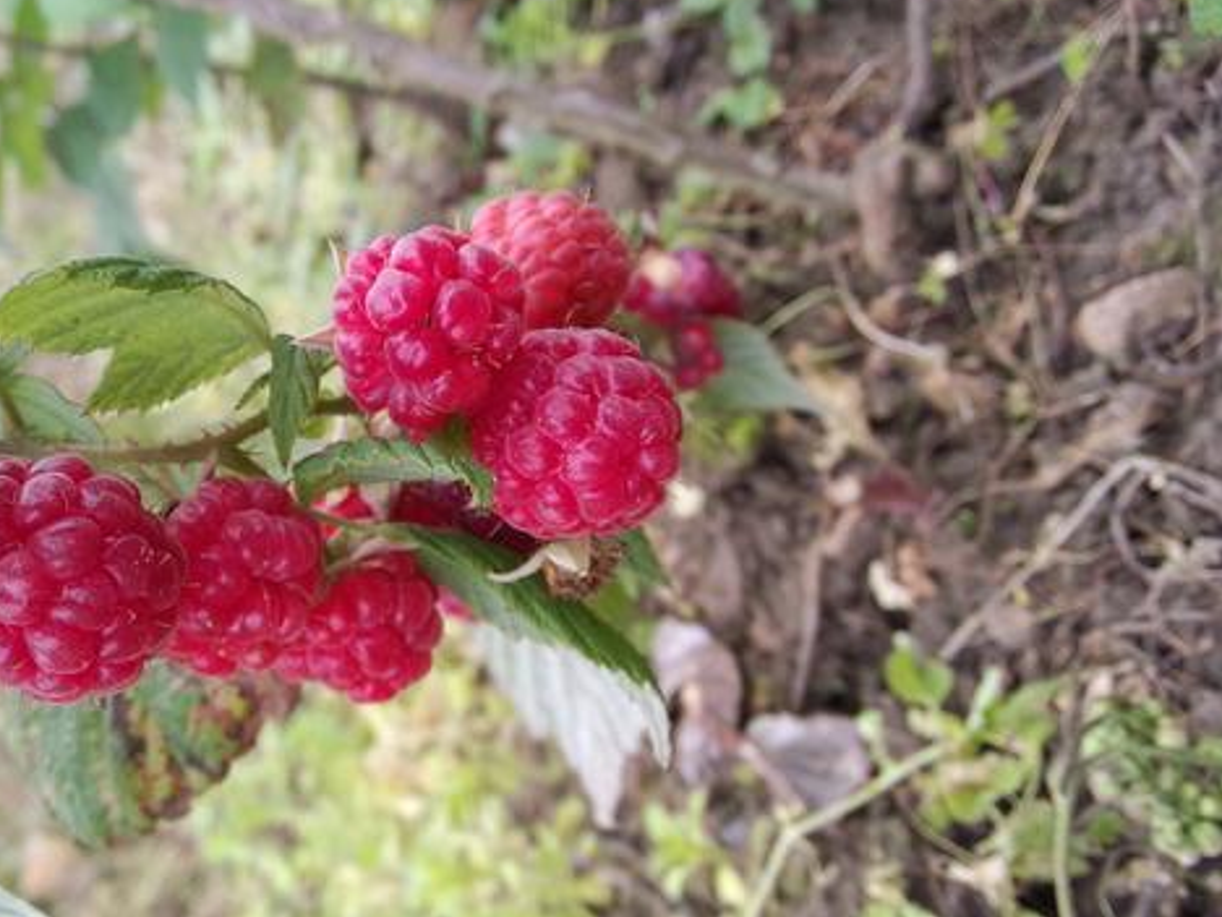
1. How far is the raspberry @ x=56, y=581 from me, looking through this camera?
5.9 inches
